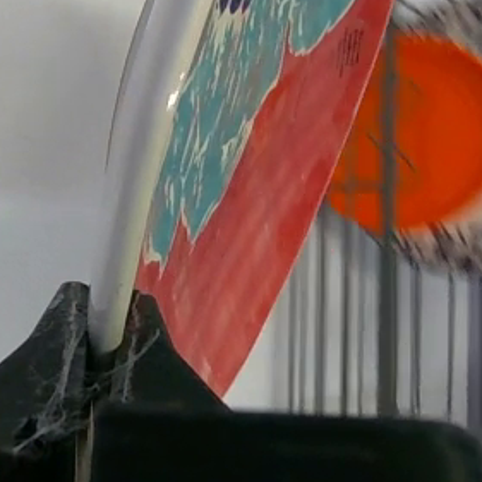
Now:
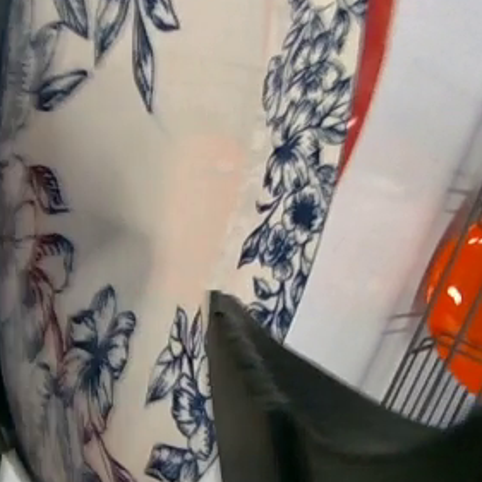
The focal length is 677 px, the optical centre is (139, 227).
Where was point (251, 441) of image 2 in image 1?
on the gripper
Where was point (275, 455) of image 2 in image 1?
on the gripper
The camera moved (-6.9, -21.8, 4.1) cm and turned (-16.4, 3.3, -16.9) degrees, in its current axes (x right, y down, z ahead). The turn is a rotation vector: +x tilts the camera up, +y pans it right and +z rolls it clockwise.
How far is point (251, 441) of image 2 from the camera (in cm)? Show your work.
Same point in image 1: it moves with the camera, so can't triangulate
Depth by eye: about 8.4 cm
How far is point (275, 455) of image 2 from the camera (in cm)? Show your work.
Same point in image 1: it moves with the camera, so can't triangulate
Depth by eye: about 7.0 cm
